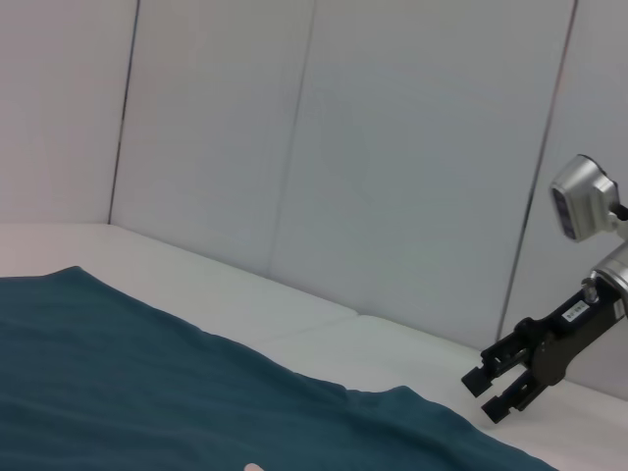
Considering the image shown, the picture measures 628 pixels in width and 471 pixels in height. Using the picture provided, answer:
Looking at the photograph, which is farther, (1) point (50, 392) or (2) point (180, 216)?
(2) point (180, 216)

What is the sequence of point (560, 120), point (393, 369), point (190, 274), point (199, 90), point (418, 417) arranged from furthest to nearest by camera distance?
point (199, 90) > point (190, 274) > point (560, 120) > point (393, 369) > point (418, 417)

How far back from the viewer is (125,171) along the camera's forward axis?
1166mm

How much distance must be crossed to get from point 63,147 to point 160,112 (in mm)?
182

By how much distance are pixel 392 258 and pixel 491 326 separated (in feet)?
0.55

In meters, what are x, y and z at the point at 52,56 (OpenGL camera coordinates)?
(-0.429, 0.308, -1.015)

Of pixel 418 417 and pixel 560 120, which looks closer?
pixel 418 417

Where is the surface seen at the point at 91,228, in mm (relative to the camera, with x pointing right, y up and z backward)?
(-403, 21, -1123)

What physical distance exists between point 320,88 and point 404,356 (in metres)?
0.45

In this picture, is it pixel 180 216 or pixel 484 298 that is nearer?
pixel 484 298

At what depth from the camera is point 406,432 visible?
1.564 feet

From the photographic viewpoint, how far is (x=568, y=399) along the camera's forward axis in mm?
679

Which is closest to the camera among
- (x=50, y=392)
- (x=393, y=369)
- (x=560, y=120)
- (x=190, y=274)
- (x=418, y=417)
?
(x=50, y=392)

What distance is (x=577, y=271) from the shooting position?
2.450 feet

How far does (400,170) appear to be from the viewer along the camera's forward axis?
87.1 cm

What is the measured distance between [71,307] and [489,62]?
1.985 ft

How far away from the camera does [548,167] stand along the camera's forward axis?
0.76 metres

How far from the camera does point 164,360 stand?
0.56 meters

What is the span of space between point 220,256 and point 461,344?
0.45m

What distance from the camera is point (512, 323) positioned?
0.79 meters

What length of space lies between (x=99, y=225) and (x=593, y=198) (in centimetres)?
90.5

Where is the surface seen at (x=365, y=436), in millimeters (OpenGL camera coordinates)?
(45, -155, -474)

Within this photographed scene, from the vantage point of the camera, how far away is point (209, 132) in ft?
3.48
